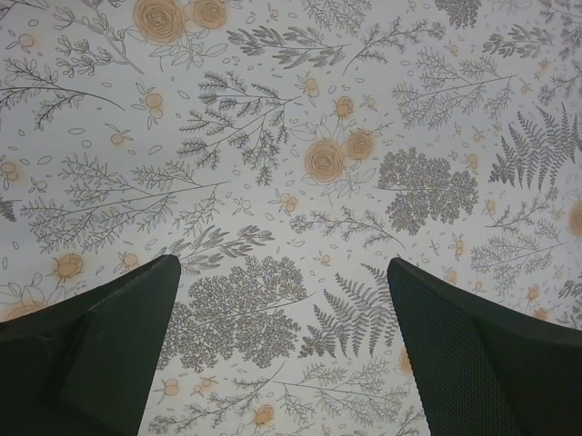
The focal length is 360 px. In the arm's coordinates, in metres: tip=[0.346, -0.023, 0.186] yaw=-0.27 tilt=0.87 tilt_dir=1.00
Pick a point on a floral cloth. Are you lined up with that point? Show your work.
Floral cloth: pixel (300, 136)
Spot straight below the gripper: (217, 230)
Offset right in the image ≈ 0.075 m
Offset up in the image ≈ 0.084 m
Image right, in the arm's axes = (cos(yaw), sin(yaw)) = (cos(-0.27), sin(-0.27)) = (0.964, -0.267)
Image up, in the arm's axes = (-sin(yaw), cos(yaw)) = (0.267, 0.964)
Move = offset right * image right + offset up * image up = 0.075 * (0.964, -0.267) + 0.084 * (0.267, 0.964) = (0.095, 0.061) m
Target = tip + move = (0.346, -0.023) + (0.095, 0.061) = (0.441, 0.038) m
Distance to move = sqrt(0.095^2 + 0.061^2) = 0.113 m
Lined up (within 0.02 m)? 0.113 >= 0.02, so no
